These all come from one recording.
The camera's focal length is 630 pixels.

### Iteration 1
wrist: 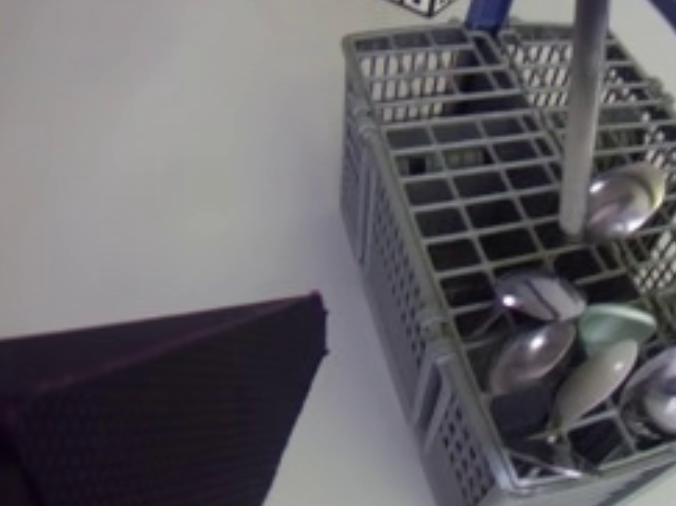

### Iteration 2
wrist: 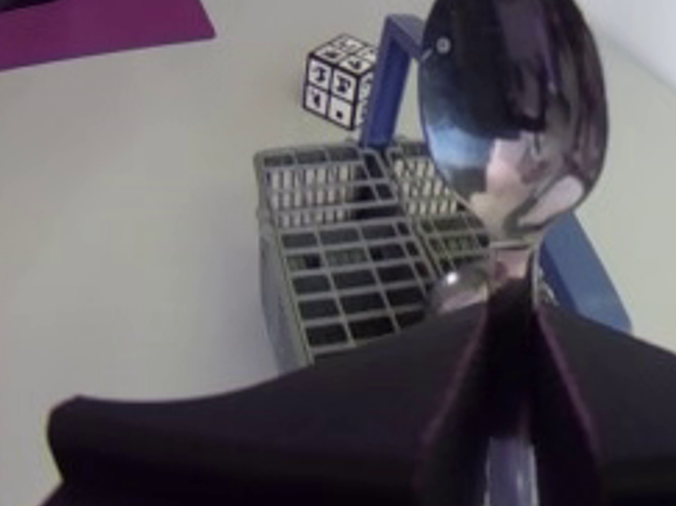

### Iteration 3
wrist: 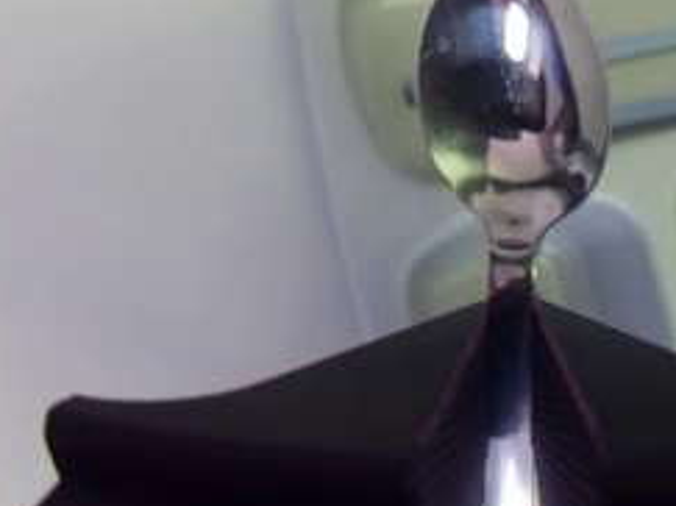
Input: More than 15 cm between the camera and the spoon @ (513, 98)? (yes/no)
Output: No.
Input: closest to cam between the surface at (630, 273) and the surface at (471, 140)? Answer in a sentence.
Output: That's the surface at (471, 140).
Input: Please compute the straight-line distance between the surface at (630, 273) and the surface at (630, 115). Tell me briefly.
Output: approx 6.1 cm
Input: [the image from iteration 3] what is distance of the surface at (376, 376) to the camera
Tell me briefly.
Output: Roughly 7.1 cm.
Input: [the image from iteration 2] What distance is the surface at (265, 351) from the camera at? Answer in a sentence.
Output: The surface at (265, 351) sits about 41.0 cm away.
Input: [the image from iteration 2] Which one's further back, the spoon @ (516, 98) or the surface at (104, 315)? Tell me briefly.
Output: The surface at (104, 315), I'd say.
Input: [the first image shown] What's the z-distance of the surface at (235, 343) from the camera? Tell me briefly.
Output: Maybe 8.6 cm.
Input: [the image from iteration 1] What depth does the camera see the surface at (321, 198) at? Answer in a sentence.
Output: It's about 38.3 cm away.
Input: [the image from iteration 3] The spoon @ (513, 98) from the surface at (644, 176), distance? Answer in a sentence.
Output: It comes to 6.8 cm.
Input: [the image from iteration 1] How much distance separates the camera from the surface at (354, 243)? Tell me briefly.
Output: About 34.9 cm from the camera.
